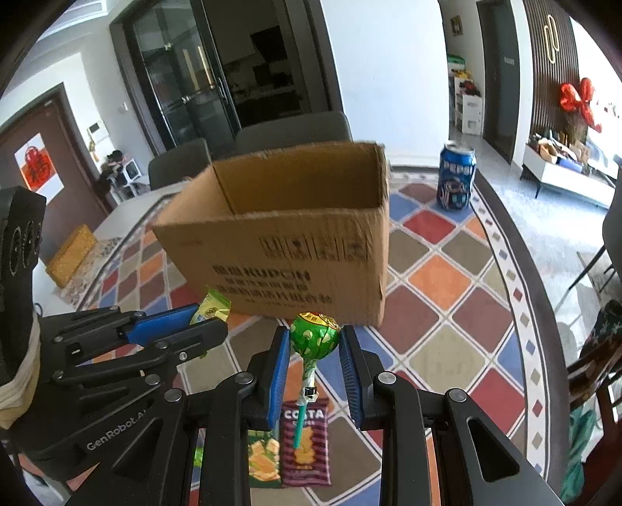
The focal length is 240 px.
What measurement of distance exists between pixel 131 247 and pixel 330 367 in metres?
0.60

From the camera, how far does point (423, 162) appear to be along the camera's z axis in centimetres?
48.9

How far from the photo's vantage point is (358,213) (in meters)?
0.14

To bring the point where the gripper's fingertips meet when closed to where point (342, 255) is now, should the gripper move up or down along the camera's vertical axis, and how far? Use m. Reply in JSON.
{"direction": "up", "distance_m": 0.045}

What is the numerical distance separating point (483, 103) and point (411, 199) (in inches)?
128.01

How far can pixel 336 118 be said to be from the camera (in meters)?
0.57

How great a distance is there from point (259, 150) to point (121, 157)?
183.1cm

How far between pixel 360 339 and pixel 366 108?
1.25m

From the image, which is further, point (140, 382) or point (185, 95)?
point (185, 95)

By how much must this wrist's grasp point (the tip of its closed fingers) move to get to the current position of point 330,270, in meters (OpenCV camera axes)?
(0.011, -0.035, 0.056)

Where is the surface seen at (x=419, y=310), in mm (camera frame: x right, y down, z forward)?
(119, 48, 250)

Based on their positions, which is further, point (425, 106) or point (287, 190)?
point (425, 106)

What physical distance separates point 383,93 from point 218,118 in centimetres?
110.2

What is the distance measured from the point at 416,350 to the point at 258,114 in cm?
357.6

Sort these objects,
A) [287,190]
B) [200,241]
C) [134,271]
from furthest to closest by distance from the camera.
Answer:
1. [134,271]
2. [287,190]
3. [200,241]

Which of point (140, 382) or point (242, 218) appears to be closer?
point (140, 382)

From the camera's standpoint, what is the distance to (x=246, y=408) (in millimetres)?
67

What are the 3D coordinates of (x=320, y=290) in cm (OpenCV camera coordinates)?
(0.5, 1.9, 20.9)

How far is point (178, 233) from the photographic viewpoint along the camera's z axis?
7.64 inches

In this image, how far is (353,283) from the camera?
191 millimetres

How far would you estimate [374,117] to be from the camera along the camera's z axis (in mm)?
1078

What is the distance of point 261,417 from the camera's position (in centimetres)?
6.3

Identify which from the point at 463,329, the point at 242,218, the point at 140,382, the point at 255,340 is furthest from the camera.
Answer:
the point at 255,340

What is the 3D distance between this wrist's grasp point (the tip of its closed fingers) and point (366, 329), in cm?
13.5

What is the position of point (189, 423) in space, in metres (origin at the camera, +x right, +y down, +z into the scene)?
(-0.042, 0.052, 0.060)

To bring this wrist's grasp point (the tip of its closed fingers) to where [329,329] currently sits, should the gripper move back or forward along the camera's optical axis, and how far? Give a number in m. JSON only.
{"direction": "back", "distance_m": 0.018}

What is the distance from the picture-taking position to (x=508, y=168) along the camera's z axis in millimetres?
1718
